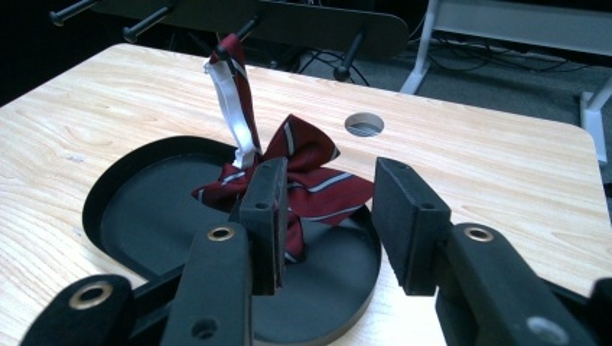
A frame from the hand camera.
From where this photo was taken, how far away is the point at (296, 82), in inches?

Approximately 18.8 in.

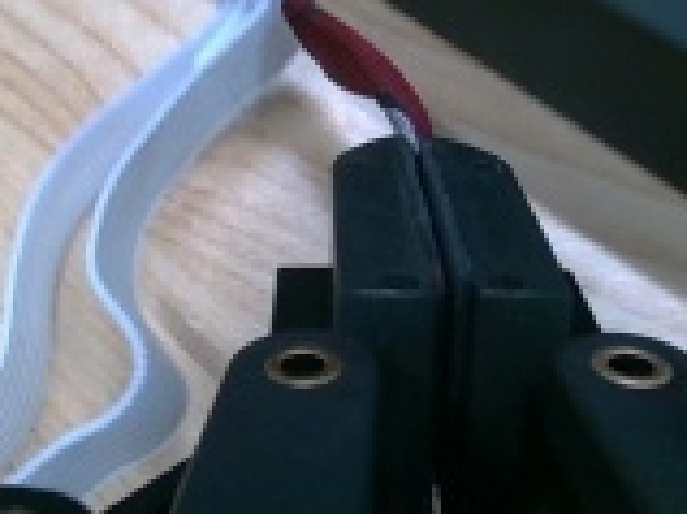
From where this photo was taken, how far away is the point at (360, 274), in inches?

Approximately 3.2 in.

